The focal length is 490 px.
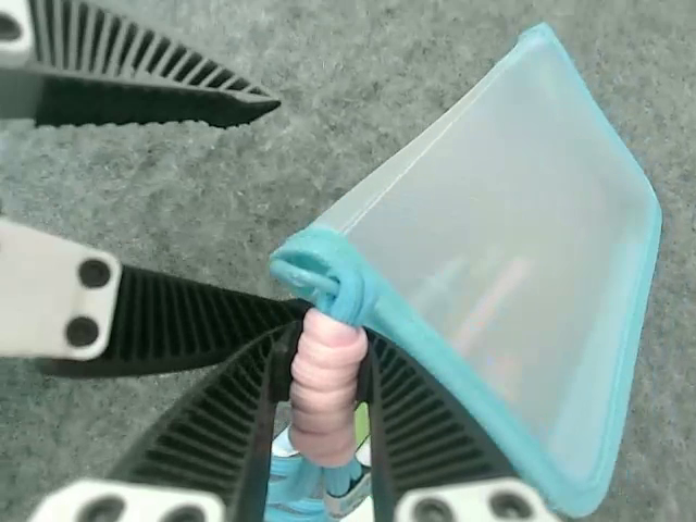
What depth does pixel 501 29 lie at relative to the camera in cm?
29.3

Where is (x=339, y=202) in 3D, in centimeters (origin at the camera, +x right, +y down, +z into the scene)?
(-0.9, -3.1, 25.4)

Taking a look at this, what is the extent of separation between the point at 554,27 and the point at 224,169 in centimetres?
21.5

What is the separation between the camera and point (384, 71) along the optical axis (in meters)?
0.28

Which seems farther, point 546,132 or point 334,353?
point 546,132

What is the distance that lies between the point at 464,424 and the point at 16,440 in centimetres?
21.8

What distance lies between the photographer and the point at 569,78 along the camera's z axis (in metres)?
0.29

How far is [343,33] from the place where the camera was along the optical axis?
0.901ft

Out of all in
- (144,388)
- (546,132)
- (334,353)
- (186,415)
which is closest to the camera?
(186,415)

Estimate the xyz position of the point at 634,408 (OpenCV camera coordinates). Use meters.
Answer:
(0.149, 0.079, 0.265)

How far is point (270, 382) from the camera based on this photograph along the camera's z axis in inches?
4.10

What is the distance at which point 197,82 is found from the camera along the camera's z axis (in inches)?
4.59

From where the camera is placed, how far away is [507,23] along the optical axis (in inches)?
11.58

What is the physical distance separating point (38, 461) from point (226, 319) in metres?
0.17

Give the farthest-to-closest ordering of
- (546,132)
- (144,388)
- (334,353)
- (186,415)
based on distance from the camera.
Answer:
(546,132) > (144,388) > (334,353) > (186,415)

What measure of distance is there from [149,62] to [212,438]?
8.2cm

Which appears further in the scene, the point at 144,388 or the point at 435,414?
the point at 144,388

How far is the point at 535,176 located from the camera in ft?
0.88

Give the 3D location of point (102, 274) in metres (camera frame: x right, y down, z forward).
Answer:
(-0.047, 0.002, 0.090)

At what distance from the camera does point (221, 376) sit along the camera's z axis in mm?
101

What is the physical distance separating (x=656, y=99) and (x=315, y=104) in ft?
0.69

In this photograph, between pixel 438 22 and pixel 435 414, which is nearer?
pixel 435 414

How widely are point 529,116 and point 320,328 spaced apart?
8.56 inches
